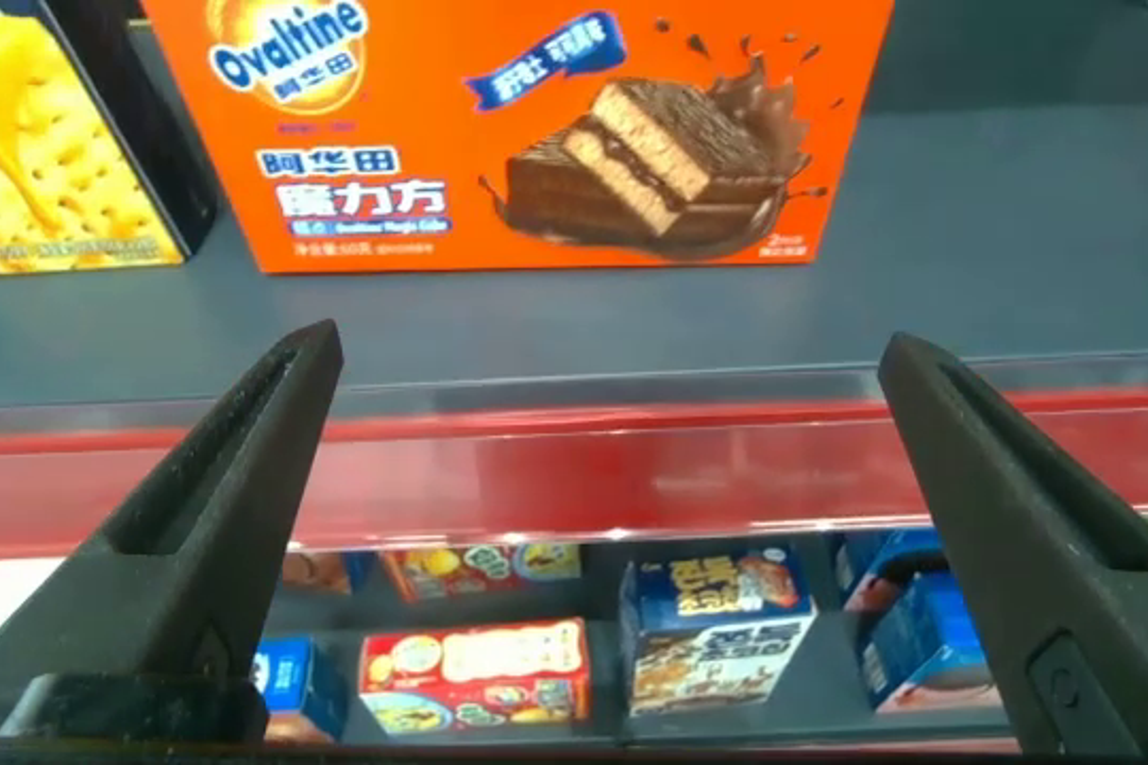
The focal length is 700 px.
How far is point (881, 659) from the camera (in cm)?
48.0
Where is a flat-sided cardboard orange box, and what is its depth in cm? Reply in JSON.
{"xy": [513, 128], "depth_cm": 18.8}
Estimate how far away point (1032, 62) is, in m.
0.289
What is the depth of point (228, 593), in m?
0.085
